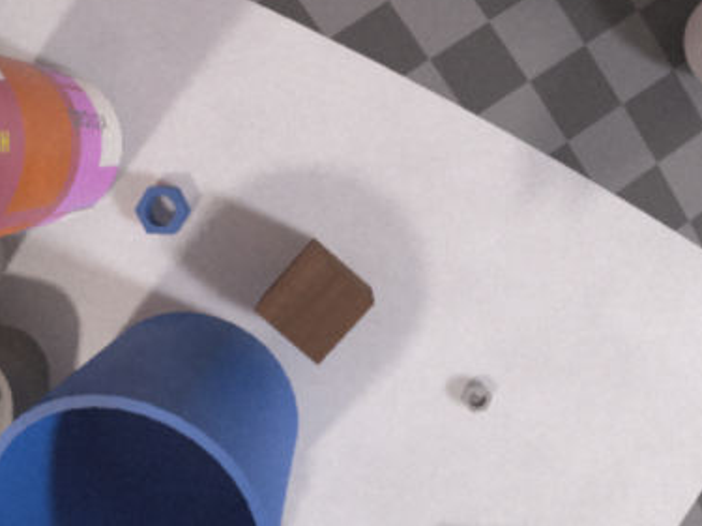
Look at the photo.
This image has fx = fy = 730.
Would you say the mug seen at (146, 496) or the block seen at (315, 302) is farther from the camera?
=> The mug is farther.
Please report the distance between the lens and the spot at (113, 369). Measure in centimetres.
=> Maybe 18.5 centimetres.
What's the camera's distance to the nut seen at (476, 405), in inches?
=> About 10.2 inches.
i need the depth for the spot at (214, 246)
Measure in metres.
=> Roughly 0.253 metres.
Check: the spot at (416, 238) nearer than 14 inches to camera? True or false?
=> true
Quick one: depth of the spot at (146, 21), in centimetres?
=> That's 24.1 centimetres.
